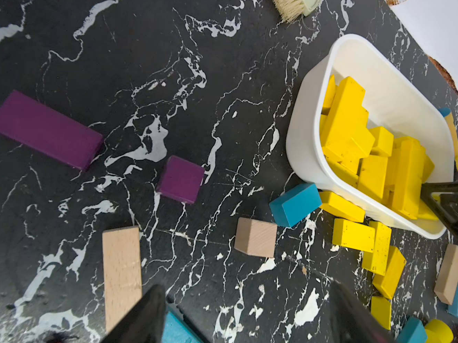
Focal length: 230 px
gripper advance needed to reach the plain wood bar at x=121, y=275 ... 5.7 cm
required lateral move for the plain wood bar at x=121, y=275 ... Left
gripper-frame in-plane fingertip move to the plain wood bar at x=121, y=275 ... 9.4 cm to the left and 5.8 cm down
